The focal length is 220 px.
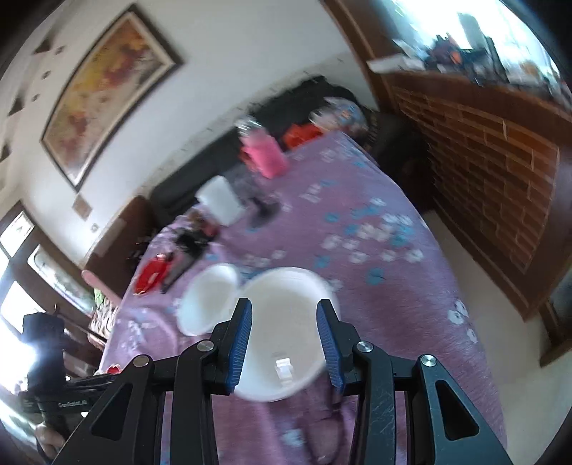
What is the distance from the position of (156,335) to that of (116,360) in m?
0.227

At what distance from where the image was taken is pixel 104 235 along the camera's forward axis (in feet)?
4.423

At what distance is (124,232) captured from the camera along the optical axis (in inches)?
59.31

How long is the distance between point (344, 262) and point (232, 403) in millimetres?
247

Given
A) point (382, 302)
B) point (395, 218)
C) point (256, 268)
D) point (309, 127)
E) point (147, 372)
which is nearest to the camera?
point (147, 372)

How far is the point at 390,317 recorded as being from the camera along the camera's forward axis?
0.208 meters

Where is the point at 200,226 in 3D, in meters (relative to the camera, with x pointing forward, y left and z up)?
(0.525, 0.205, 0.052)

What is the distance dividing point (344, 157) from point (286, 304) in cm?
36.6

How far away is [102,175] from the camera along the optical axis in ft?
5.352

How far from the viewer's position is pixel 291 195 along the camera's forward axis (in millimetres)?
486

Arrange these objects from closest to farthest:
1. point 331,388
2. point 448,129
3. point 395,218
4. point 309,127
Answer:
point 331,388
point 395,218
point 448,129
point 309,127

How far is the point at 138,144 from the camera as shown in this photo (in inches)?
59.96

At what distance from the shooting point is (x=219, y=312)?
0.356 m

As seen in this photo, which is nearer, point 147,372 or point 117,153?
point 147,372

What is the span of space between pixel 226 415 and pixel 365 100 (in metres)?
1.951

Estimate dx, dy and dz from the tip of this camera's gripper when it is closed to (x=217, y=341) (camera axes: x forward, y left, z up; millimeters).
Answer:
(-47, 28, -2)

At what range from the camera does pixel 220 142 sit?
1484 mm

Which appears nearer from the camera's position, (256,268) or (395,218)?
(395,218)

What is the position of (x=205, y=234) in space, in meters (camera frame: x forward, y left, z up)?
(0.533, 0.194, 0.032)

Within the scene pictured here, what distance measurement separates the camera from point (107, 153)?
149.8 centimetres

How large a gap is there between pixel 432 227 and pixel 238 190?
110.9 centimetres

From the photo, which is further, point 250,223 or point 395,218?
point 250,223

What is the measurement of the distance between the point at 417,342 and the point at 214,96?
187.2cm

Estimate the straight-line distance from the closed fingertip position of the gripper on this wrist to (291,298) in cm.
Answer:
13.7

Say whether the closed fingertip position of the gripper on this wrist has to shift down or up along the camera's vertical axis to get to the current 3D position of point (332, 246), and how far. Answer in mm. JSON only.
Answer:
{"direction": "up", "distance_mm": 37}

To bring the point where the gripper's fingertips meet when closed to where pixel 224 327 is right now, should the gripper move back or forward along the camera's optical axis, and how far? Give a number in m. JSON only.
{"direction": "back", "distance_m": 0.037}

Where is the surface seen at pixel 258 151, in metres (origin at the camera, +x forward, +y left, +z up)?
(0.550, 0.065, 0.255)
